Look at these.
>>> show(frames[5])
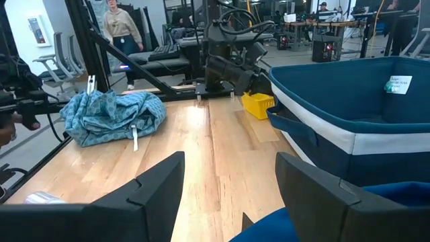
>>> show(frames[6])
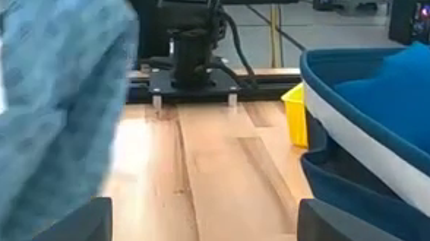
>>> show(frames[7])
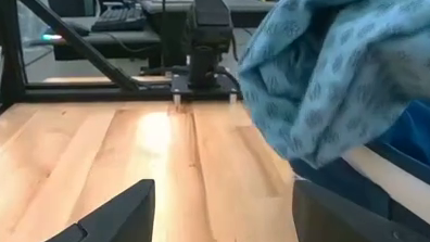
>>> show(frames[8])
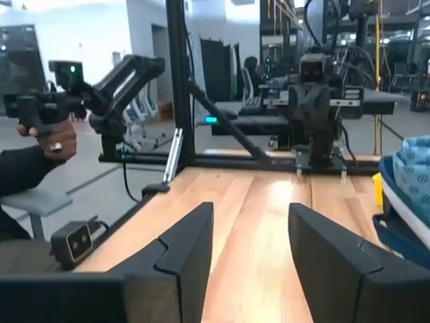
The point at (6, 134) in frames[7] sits 20.1 in from the camera.
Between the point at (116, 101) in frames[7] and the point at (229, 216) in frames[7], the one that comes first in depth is the point at (229, 216) in frames[7].
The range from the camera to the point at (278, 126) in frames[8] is 42.0 in.
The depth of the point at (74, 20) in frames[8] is 172.9 in.
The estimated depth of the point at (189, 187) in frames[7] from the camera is 15.7 in.
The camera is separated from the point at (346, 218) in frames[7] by 3.0 in.
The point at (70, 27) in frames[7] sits 24.6 in from the camera.
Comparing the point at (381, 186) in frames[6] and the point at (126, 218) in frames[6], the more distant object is the point at (126, 218) in frames[6].
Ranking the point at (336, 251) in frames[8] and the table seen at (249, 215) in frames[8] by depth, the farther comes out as the table seen at (249, 215) in frames[8].
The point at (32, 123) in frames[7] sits 21.6 in from the camera.
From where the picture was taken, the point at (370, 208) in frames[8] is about 21.4 in away.
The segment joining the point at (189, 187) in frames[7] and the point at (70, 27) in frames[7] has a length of 16.0 in.
